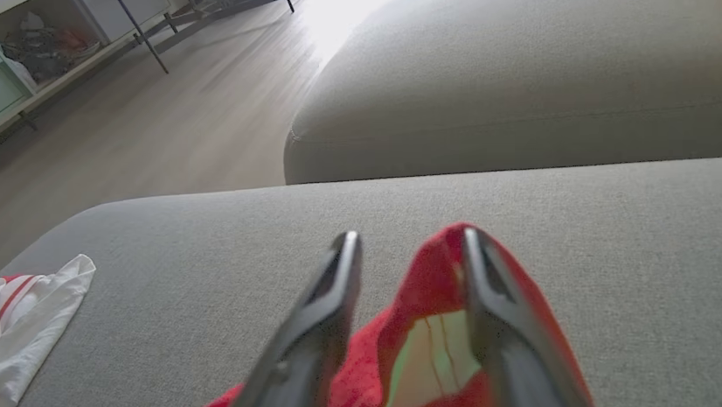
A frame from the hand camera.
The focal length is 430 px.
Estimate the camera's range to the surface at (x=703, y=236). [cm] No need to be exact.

19

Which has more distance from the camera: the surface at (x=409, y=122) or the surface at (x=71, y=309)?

surface at (x=409, y=122)

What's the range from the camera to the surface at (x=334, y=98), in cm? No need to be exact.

53

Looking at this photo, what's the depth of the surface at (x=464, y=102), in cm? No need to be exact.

44

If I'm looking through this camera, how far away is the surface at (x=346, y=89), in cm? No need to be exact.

53

